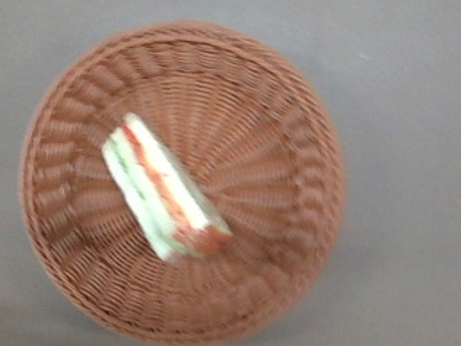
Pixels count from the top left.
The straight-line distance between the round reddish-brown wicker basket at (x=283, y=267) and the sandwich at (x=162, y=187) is 6.0 inches.
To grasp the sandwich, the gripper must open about 2.2 inches.
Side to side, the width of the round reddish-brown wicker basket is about 11.4 inches.
